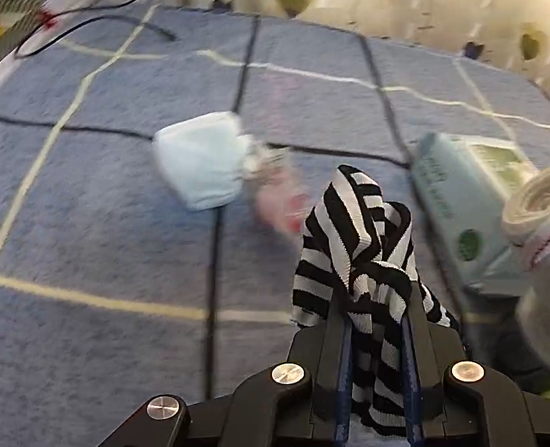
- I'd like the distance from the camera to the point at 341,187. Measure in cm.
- 12.6 centimeters.
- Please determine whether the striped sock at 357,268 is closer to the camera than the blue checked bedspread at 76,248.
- Yes.
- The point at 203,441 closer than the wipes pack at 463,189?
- Yes.
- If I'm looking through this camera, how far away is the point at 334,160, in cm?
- 34.8 centimeters.
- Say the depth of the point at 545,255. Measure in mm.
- 115 millimeters.
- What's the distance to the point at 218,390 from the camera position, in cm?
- 20.8 centimeters.
